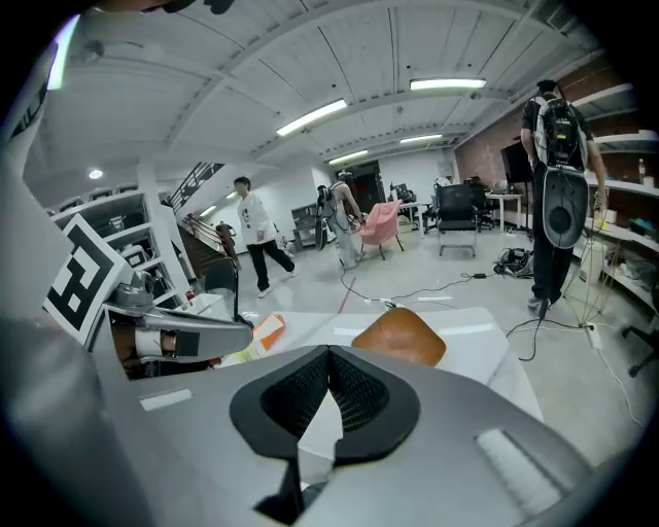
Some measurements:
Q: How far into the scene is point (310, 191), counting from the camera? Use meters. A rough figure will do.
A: Roughly 4.19 m from the viewpoint.
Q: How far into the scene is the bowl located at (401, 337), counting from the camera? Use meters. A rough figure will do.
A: Roughly 0.43 m from the viewpoint.
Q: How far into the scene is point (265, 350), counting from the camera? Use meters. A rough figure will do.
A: Roughly 0.54 m from the viewpoint.
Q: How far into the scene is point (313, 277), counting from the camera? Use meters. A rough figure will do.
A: Roughly 2.39 m from the viewpoint.
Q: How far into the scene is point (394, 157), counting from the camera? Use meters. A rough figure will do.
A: Roughly 4.41 m from the viewpoint.
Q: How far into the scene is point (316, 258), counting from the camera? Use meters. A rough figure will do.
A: Roughly 3.36 m from the viewpoint.
